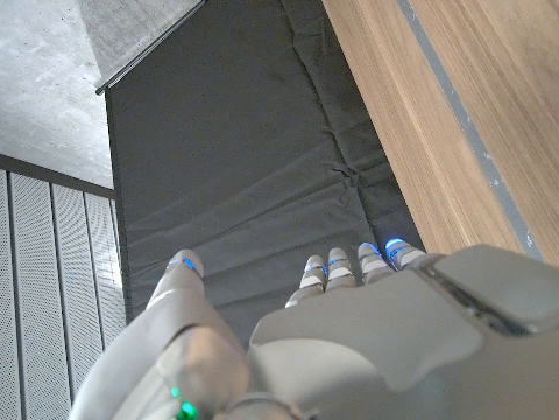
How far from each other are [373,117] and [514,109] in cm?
35.2

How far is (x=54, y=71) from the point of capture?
100.7 centimetres

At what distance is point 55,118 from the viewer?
1194mm

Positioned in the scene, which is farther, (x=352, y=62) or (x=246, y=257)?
(x=246, y=257)

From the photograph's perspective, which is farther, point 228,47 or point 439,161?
point 228,47

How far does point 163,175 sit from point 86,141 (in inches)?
34.68

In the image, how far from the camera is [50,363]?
1172 millimetres

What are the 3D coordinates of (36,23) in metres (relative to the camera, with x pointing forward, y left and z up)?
(0.853, 0.812, 0.568)

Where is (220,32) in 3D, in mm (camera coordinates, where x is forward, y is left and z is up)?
(879, 198, 542)

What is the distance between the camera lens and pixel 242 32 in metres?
0.84

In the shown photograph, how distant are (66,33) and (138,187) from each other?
558 millimetres

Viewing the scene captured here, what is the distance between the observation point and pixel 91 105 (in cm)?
119.5

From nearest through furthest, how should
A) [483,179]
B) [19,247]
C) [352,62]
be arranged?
[483,179], [352,62], [19,247]

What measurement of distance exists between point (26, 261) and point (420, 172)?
5.613ft

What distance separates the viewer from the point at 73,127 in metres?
1.28

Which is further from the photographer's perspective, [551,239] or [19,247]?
[19,247]

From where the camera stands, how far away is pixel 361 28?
43.7 cm

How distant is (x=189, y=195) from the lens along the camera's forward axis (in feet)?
2.65

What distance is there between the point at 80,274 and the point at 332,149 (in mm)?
1609

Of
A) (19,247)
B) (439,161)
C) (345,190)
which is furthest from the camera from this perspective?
(19,247)

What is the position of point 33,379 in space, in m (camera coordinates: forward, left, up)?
(1.087, 1.118, -0.707)

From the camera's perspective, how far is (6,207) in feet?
4.00

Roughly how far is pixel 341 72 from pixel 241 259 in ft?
1.70
